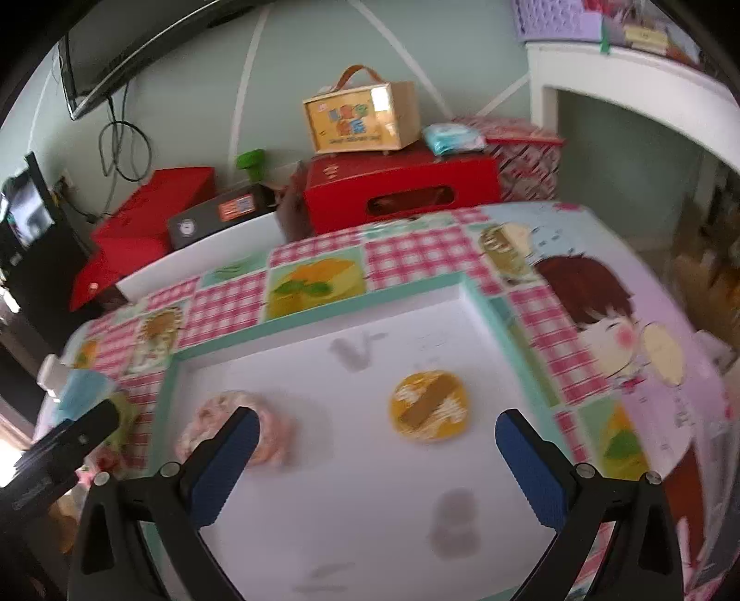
depth check: the round yellow coaster seen at [429, 404] beyond the spot at pixel [311, 144]? True or false?
=> false
is the camera less than 50 cm away from the spot at pixel [341, 409]
True or false?
=> true
I want to know how far the spot at pixel [308, 88] is from the camera. Use centimeters. Leave out the unit.
=> 46.0
So how far away from us is the spot at pixel [461, 352] in this picture in centimeters? Leave out the unit.
=> 21.3
What distance is the spot at pixel [241, 437] from the camera at in centimeters? Leave out the unit.
=> 8.7
